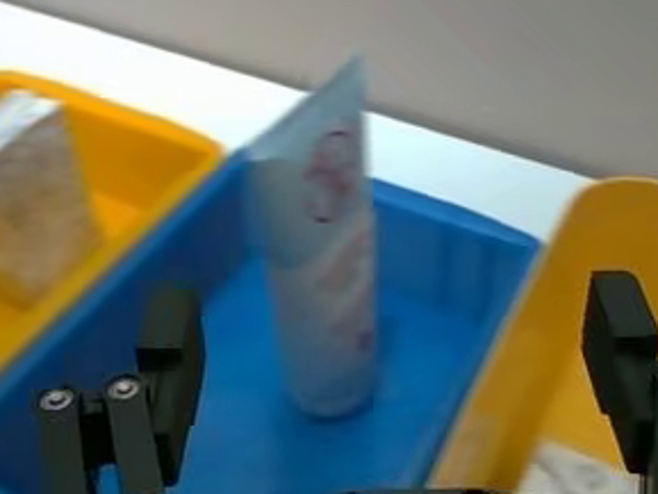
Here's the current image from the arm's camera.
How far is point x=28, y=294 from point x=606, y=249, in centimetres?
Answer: 30.1cm
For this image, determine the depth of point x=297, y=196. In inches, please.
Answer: 13.3in
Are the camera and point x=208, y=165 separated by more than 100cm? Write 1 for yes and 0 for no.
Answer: 0
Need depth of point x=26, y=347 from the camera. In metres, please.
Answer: 0.392m
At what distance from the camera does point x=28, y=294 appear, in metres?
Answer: 0.487m
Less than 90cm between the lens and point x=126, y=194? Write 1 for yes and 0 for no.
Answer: 1
